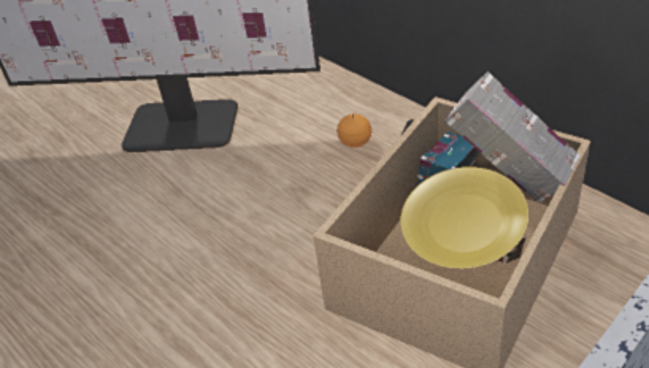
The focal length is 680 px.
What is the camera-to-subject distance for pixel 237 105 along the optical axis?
157.2 cm

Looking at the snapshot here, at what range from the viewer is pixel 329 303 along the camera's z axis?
1.10m

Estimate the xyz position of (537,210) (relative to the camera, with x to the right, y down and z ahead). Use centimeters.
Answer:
(39.7, 5.1, 122.5)

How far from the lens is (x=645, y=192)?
5.235 ft

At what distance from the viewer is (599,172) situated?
1676 millimetres

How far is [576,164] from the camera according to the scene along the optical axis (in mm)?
1061

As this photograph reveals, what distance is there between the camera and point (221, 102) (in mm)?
1585

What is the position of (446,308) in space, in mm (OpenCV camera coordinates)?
(171, 174, 936)

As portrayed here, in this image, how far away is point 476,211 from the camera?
1.06 m

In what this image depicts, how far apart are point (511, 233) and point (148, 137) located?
839 millimetres

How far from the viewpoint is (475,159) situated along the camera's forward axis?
4.070ft

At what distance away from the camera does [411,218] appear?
106.7cm

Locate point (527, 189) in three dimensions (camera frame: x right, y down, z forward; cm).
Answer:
(33.3, 1.1, 107.6)

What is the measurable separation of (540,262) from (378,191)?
0.951ft
